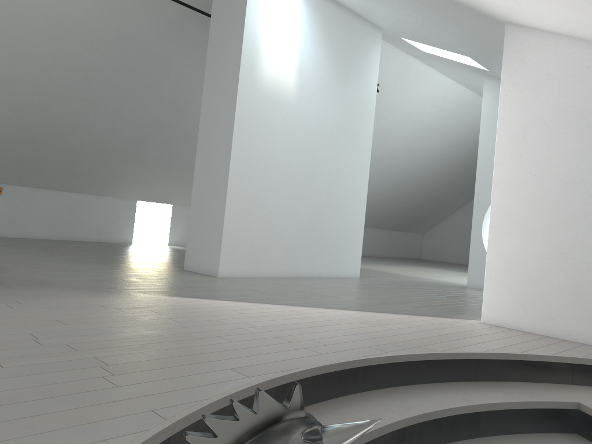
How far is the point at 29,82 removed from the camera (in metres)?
7.28

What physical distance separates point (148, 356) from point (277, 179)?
4290 millimetres

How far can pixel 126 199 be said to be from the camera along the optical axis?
1046 centimetres

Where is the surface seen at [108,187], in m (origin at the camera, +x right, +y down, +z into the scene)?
(-3.64, -0.37, 9.93)

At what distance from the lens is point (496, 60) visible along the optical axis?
257 inches

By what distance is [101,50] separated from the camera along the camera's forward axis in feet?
23.8

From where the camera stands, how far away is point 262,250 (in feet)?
20.7

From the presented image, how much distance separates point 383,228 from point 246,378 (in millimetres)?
15037

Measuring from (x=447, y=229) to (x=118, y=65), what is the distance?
13503 mm

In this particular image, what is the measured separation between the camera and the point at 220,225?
591 cm

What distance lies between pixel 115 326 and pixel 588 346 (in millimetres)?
3258

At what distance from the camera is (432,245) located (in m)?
18.4

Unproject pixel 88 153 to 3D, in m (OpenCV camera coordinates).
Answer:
(-3.62, -0.93, 8.93)

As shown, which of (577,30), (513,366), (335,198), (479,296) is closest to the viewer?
(513,366)

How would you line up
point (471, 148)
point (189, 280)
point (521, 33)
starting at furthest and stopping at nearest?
point (471, 148) → point (189, 280) → point (521, 33)

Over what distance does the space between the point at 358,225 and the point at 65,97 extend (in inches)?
189

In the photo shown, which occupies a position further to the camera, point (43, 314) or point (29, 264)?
point (29, 264)

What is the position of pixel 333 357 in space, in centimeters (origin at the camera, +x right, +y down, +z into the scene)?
(19, 77, 262)

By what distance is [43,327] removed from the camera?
8.69 ft

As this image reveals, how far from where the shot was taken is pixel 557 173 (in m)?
4.05

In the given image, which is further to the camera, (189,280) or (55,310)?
(189,280)

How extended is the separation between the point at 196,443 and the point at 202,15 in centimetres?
739
